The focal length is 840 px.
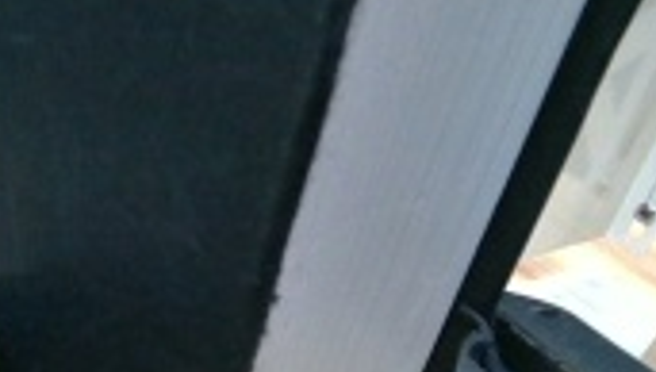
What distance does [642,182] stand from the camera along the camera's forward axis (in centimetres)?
45.8

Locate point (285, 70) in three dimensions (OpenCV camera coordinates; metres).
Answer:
(-0.004, -0.009, 0.070)

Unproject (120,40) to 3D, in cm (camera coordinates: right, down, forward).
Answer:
(-2.1, -1.4, 8.2)

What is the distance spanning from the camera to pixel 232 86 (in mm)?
74

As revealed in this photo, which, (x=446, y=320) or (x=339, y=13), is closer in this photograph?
(x=339, y=13)

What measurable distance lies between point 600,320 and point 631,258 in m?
0.085

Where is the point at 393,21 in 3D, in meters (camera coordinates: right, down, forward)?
(0.005, -0.013, 0.072)

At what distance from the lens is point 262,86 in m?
0.072

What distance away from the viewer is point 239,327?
3.09 inches

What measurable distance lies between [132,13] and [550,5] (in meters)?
0.040

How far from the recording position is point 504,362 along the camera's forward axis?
0.293 feet

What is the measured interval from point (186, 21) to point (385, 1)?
1.8cm

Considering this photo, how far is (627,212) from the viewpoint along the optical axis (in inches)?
18.34

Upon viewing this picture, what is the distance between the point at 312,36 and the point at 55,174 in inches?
1.60

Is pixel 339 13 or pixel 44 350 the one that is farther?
pixel 44 350

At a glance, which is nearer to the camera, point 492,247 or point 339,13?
point 339,13

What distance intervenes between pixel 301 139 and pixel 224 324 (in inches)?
0.80

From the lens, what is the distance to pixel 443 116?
3.31 inches

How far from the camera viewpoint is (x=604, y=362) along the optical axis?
0.082 meters

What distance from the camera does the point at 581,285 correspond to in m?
0.466
